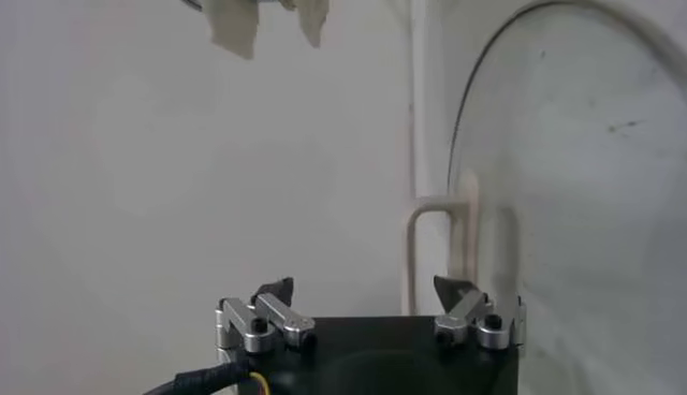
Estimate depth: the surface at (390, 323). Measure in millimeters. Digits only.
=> 171
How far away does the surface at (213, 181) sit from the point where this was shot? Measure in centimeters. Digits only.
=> 61.0
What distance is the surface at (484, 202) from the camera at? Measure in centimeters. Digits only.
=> 28.3
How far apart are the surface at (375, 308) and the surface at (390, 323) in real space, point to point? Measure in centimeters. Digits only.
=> 49.0
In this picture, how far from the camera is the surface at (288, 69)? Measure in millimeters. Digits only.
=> 578
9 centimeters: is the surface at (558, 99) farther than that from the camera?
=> yep
